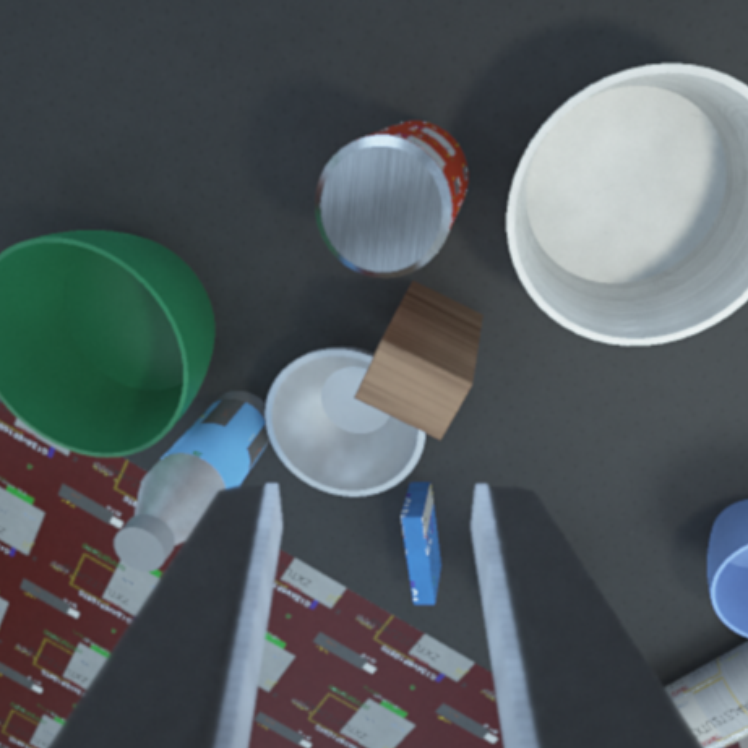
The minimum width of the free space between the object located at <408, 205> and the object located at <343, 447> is 73 millimetres.
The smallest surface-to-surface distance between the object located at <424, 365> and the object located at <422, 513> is 100 millimetres.
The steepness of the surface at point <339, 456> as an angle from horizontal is 54 deg.
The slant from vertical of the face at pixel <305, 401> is 40 deg.
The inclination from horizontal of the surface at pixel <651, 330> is 86 deg.
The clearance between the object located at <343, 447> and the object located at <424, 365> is 6 millimetres.
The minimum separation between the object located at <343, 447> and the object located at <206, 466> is 13 millimetres.
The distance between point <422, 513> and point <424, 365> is 160 millimetres.
